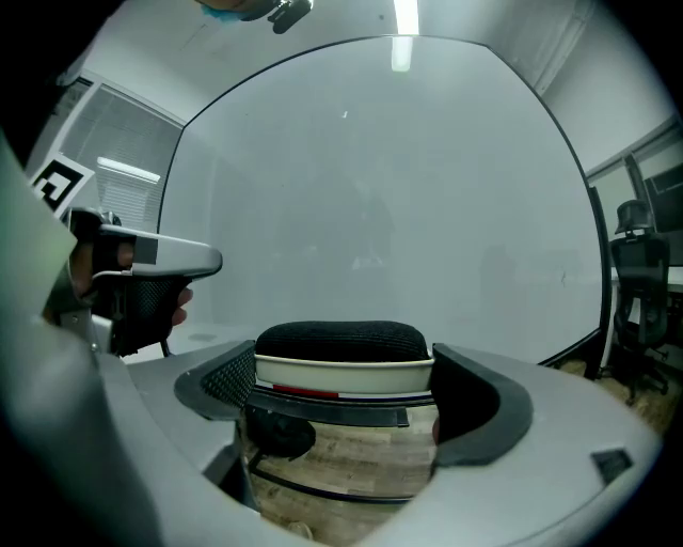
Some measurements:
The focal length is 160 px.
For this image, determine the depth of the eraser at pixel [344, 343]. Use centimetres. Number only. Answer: 8.1
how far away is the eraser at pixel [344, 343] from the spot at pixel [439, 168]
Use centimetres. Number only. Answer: 22.1
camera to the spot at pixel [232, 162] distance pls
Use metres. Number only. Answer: 0.237
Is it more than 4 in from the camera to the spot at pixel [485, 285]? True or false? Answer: true
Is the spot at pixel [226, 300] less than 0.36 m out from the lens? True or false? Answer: true
